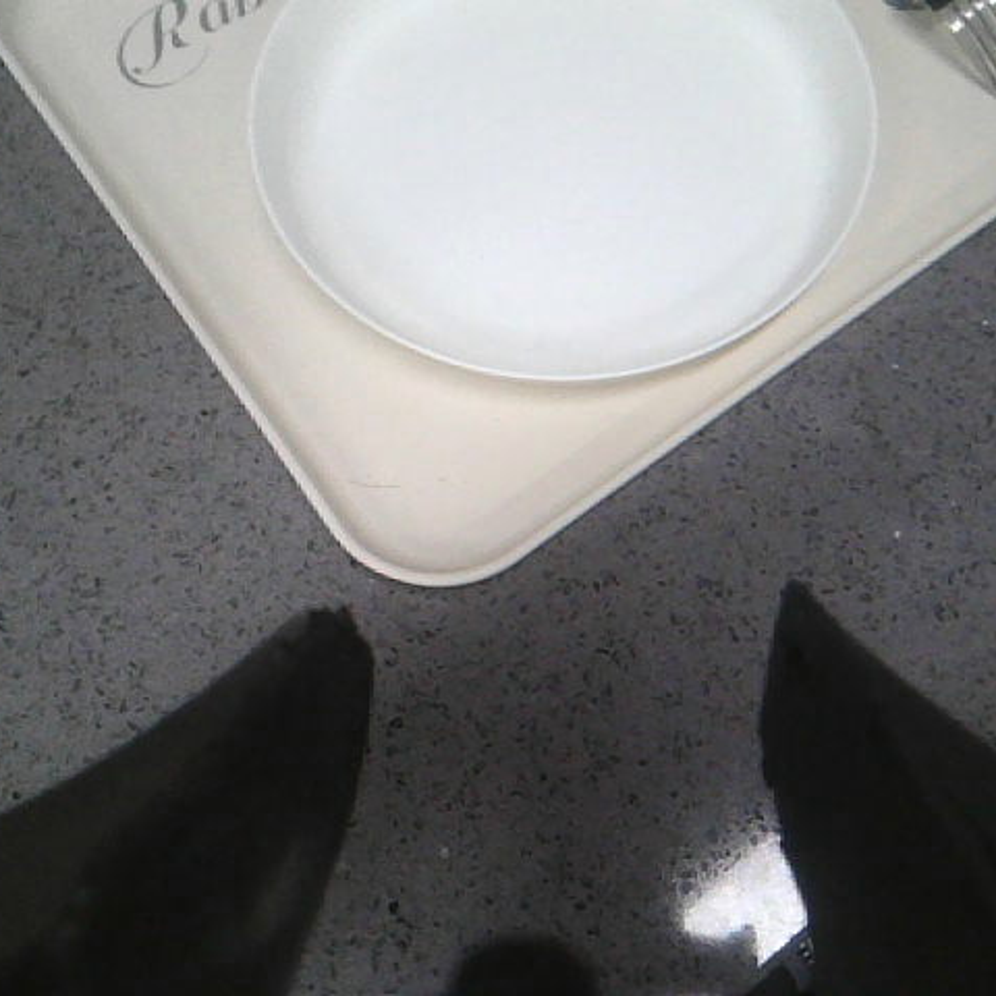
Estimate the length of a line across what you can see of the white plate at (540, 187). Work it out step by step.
Actual size ≈ 17.6 cm
Edge pixels: (260, 189), (864, 189)
Size in the image = 864 - 260 = 604 px
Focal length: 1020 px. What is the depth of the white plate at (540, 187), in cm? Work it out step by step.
Distance = focal length × actual size / size in the image = 1020 × 17.6 / 604 = 29.7 cm
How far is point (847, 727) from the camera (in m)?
0.096
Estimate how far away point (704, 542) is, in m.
0.273
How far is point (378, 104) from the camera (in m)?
0.324
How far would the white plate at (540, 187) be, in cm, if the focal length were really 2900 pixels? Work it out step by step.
Distance = focal length × actual size / size in the image = 2900 × 17.6 / 604 = 84.5 cm
